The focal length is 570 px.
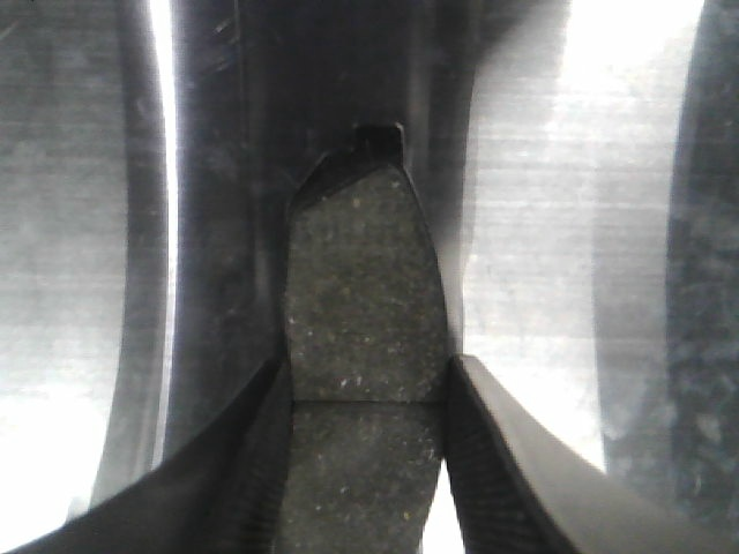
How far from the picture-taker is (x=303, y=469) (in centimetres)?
11.3

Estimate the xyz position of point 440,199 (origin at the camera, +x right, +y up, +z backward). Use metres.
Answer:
(0.016, 0.012, -0.123)

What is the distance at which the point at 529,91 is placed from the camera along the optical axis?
11.7 cm

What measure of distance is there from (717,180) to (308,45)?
9.0 cm

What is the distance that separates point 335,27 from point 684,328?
0.330 feet

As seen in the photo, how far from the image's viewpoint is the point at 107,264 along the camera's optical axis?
124 mm

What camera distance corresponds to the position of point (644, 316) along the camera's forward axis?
129 mm

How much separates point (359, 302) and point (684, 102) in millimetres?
78

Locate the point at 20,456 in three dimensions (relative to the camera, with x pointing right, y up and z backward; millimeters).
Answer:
(-81, -47, -135)

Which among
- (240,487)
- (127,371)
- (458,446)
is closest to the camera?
(240,487)

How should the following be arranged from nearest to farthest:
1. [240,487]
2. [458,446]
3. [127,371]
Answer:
[240,487], [458,446], [127,371]

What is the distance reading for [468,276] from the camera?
0.415 ft

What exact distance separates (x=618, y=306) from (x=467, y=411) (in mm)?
50

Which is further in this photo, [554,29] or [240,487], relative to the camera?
[554,29]

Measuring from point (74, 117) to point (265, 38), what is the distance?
0.138 feet

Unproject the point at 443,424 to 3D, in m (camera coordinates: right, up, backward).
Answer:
(0.015, -0.034, -0.116)

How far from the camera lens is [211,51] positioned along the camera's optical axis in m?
0.115

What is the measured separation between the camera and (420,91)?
11.7 centimetres

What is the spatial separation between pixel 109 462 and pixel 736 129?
15.7 cm

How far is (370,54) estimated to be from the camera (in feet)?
0.379

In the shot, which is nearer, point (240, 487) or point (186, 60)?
point (240, 487)

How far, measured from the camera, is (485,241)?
12.5 centimetres
